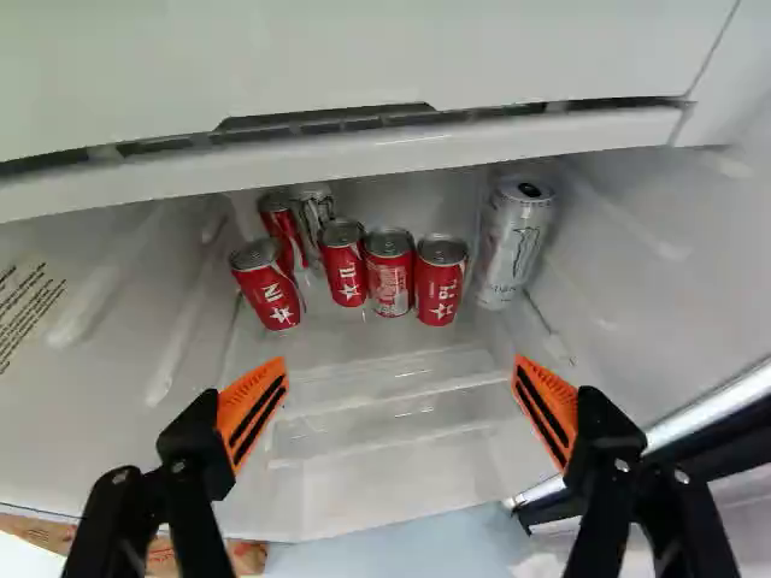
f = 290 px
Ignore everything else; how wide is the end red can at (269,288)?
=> 0.052 meters
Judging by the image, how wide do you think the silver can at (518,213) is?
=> 0.063 meters
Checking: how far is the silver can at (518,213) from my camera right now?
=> 0.274 meters
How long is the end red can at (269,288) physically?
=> 0.106 meters
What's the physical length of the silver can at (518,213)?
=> 0.157 meters
